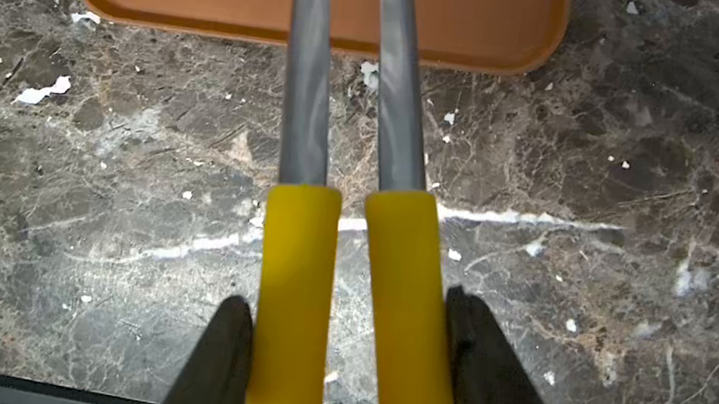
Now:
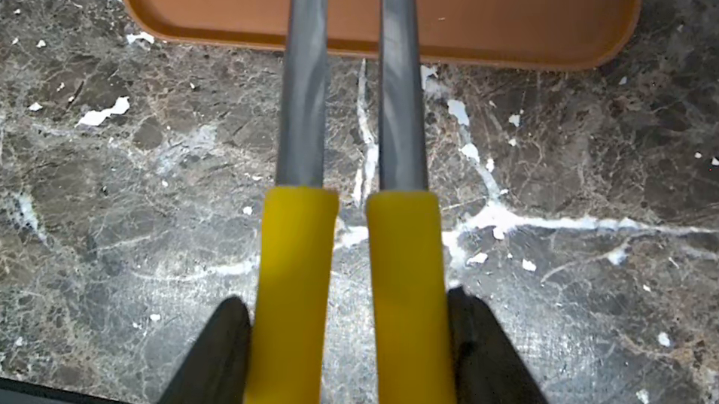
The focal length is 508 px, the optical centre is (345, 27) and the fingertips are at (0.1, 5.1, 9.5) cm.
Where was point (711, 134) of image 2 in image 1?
[623, 139]
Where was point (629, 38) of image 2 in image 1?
[556, 47]
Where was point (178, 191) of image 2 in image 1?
[117, 173]
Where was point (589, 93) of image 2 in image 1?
[519, 97]
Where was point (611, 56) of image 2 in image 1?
[540, 63]
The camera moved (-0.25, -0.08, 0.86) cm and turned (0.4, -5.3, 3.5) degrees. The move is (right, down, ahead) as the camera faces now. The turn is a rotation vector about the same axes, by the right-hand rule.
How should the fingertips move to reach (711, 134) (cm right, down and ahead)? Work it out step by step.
In image 1: (623, 139)
Lens distortion: small, but non-square pixels can throw off triangulation
Depth ≈ 24.7 cm
Right of the camera ≈ 17.9 cm
Down from the camera ≈ 4.8 cm
From the fingertips = (right, down, depth) - fingertips = (17.9, 4.8, 24.7) - (0.1, 5.1, 9.5) = (17.8, -0.3, 15.2) cm
If I closed now, would that point be between the fingertips? no
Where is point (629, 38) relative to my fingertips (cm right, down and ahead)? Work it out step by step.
In image 1: (556, 47)
Lens distortion: small
With the camera's turn undone = (556, 47) rotated by (-0.4, 5.3, -3.5) degrees = (614, 37)
Parallax in x = 614 - 629 = -15 px
Pixels from centre = 614 - 345 = 269 px
Depth = (focal length · move right - pixels from centre · move ahead) / parallax = (508 · (-0.25) - 269 · 0.86) / (-15) = (-127 - 231.34) / (-15) = -358.34 / (-15) = 23.9 cm
Right of the camera = (x - centre x) · depth / focal length = (629 - 345) · 23.9 / 508 = 13.4 cm
Down from the camera = (y - centre y) · depth / focal length = (38 - 27) · 23.9 / 508 = 0.5 cm
From the fingertips = (right, down, depth) - fingertips = (13.4, 0.5, 23.9) - (0.1, 5.1, 9.5) = (13.3, -4.6, 14.4) cm
If I closed now, would that point be between the fingertips? no
